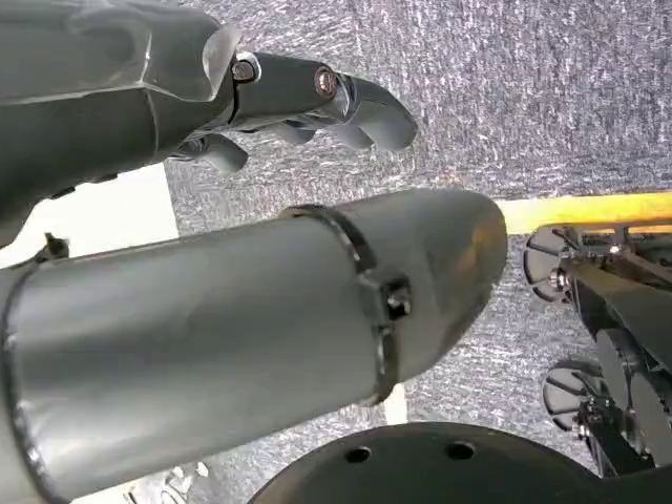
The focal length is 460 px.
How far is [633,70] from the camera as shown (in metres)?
0.422

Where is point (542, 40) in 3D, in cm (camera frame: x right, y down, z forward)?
(19.7, -20.3, 45.6)

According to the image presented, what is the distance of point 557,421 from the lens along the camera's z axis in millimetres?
516

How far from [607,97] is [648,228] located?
4.88 inches

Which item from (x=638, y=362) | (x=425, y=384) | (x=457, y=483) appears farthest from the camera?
(x=425, y=384)

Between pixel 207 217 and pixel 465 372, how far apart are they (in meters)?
0.505

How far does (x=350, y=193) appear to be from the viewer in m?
0.622

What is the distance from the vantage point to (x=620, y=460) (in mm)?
390

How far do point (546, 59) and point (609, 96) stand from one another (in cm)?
6.7

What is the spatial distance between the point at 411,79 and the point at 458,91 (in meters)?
0.060

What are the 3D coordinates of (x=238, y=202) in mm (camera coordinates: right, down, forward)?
(-164, -84, 755)

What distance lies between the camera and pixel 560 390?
0.506m

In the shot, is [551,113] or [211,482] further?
[211,482]

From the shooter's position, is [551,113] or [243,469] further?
[243,469]

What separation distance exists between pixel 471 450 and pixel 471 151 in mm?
437

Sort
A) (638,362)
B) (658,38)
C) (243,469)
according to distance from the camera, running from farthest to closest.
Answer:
(243,469) → (658,38) → (638,362)

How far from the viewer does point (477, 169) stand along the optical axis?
1.701 feet

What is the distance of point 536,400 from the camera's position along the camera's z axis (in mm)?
534

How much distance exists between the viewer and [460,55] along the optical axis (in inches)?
19.80

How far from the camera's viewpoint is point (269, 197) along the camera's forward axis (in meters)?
0.713

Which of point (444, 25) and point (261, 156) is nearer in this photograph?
point (444, 25)

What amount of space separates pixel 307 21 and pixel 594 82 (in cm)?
35.3

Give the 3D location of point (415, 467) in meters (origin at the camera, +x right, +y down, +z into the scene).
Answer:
(0.021, 0.059, 0.126)
